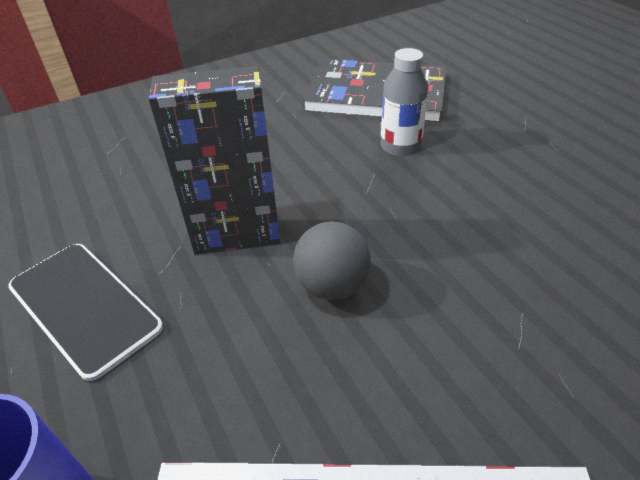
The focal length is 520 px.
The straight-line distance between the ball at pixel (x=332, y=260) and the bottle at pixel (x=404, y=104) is 24.4 cm.
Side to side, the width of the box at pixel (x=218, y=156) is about 8.7 cm.
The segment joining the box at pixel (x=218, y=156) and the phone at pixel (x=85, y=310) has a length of 18.3 cm.
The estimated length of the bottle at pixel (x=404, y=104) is 12.1 cm.
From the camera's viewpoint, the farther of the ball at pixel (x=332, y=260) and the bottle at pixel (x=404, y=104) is the bottle.
